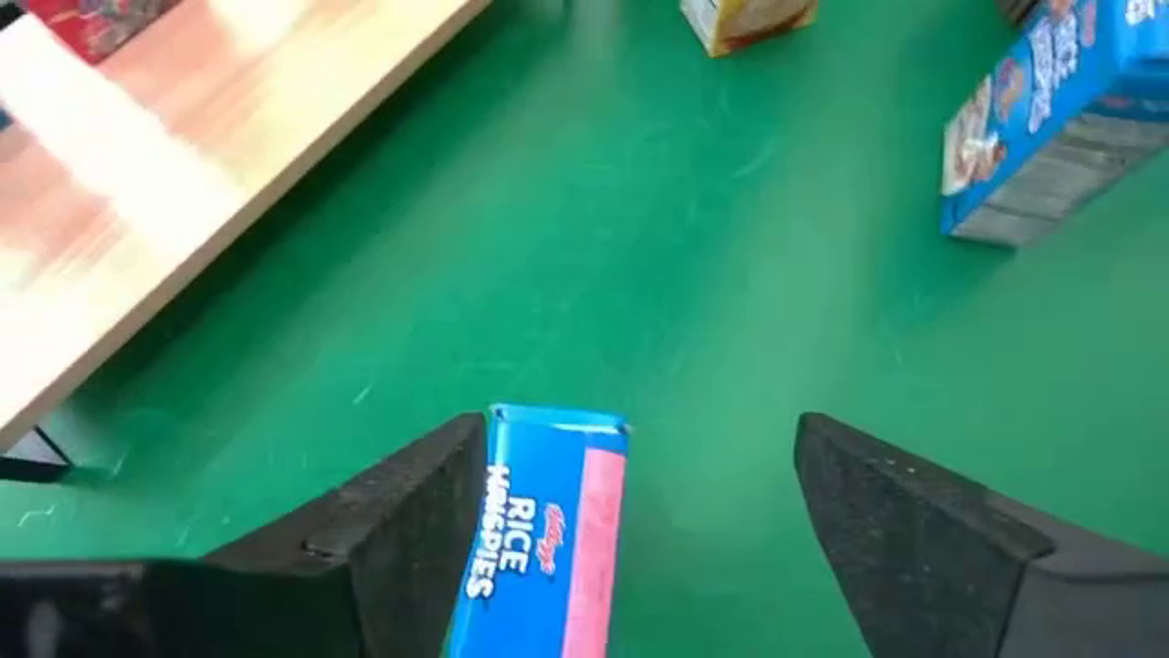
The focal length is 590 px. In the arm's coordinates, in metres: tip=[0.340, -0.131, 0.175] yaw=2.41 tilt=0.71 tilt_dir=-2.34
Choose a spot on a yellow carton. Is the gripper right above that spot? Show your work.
Yellow carton: at (740, 30)
Going straight down, the gripper lands at: (623, 474)
Offset right in the image ≈ 0.085 m
Offset up in the image ≈ 0.272 m
Image right, in the arm's axes = (cos(yaw), sin(yaw)) = (cos(2.41), sin(2.41)) = (-0.744, 0.668)
Image up, in the arm's axes = (-sin(yaw), cos(yaw)) = (-0.668, -0.744)
Move = offset right × image right + offset up × image up = 0.085 × (-0.744, 0.668) + 0.272 × (-0.668, -0.744) = (-0.245, -0.146) m
Goal = tip + move = (0.340, -0.131) + (-0.245, -0.146) = (0.095, -0.277) m
Length of the move = √((-0.245)² + (-0.146)²) = 0.285 m
Lined up (within 0.02 m)? 0.285 ≥ 0.02, so no
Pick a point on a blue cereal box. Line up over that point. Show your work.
Blue cereal box: at (541, 560)
Going straight down, the gripper lands at: (623, 474)
Offset right in the image ≈ -0.021 m
Offset up in the image ≈ -0.022 m
Image right, in the arm's axes = (cos(yaw), sin(yaw)) = (cos(2.41), sin(2.41)) = (-0.744, 0.668)
Image up, in the arm's axes = (-sin(yaw), cos(yaw)) = (-0.668, -0.744)
Move = offset right × image right + offset up × image up = -0.021 × (-0.744, 0.668) + (-0.022) × (-0.668, -0.744) = (0.030, 0.002) m
Goal = tip + move = (0.340, -0.131) + (0.030, 0.002) = (0.370, -0.129) m
Length of the move = √(0.030² + 0.002²) = 0.030 m
Lined up to begin with (within 0.02 m)? 0.030 ≥ 0.02, so no
